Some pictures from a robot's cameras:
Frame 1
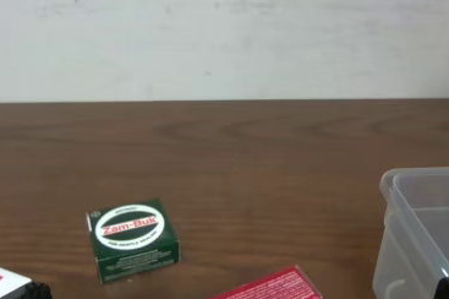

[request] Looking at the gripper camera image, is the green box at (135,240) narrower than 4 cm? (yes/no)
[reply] No
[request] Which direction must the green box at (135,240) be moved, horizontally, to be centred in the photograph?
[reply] Right
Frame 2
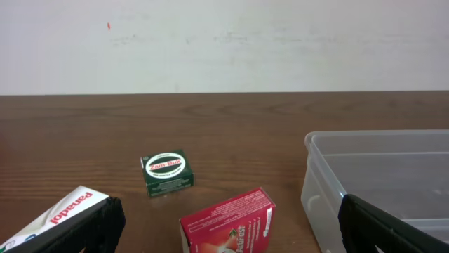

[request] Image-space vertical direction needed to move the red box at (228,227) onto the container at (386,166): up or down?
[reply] Up
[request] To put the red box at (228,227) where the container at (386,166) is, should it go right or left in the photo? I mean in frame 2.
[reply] Right
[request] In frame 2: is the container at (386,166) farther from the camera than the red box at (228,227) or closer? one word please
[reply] Farther
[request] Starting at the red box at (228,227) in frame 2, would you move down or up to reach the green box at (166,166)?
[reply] Up
